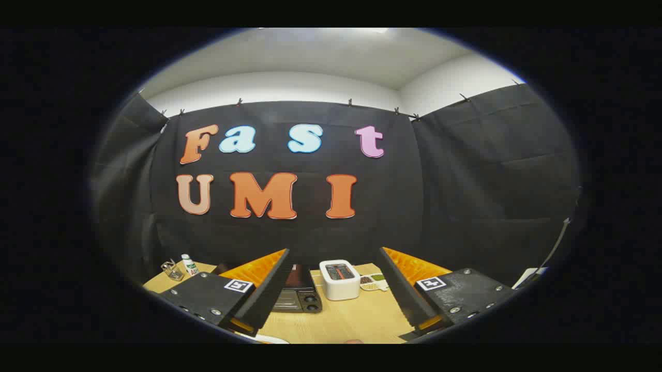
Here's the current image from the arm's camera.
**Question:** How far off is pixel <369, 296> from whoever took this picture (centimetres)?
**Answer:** 56.4 centimetres.

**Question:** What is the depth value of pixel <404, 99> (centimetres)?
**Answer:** 151.5 centimetres.

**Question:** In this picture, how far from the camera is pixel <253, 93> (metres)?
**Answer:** Close to 1.154 metres.

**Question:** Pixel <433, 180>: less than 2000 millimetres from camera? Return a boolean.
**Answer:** True

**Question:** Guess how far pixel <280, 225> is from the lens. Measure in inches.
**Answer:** 33.0 inches or so.

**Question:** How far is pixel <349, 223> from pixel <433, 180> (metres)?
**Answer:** It comes to 0.661 metres.

